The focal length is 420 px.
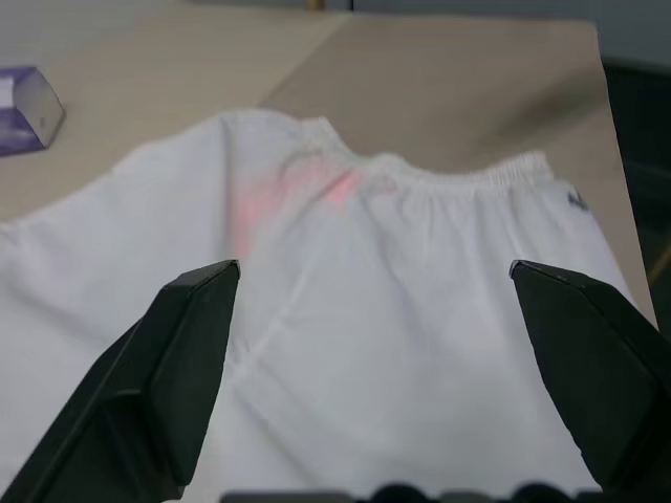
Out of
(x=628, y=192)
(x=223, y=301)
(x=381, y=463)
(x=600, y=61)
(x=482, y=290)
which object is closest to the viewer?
(x=223, y=301)

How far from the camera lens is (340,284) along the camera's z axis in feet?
0.86

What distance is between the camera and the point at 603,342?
71mm

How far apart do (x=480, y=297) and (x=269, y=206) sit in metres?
0.17

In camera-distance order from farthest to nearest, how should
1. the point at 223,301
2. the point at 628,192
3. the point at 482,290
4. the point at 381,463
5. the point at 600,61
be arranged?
the point at 600,61, the point at 628,192, the point at 482,290, the point at 381,463, the point at 223,301

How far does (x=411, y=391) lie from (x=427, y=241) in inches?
4.31

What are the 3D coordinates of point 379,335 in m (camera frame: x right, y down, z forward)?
(0.025, 0.047, 0.237)

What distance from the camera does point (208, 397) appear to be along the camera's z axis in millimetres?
82

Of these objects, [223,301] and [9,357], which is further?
[9,357]

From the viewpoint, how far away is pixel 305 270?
27.1 centimetres

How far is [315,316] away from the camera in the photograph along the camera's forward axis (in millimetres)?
247

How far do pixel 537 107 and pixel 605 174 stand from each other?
0.398 ft

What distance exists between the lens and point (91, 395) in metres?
0.06

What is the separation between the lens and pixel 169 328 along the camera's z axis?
2.72 inches

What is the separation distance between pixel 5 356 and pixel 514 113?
1.524ft

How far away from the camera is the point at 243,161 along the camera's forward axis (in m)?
0.35

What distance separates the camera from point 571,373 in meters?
0.08

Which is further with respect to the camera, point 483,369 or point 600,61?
point 600,61

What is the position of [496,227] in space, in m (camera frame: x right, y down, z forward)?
(0.115, -0.019, 0.294)

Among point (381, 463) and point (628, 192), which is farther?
point (628, 192)

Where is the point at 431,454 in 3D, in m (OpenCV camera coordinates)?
(0.045, 0.094, 0.193)

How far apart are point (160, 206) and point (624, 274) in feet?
1.09

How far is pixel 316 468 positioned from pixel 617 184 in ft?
1.05
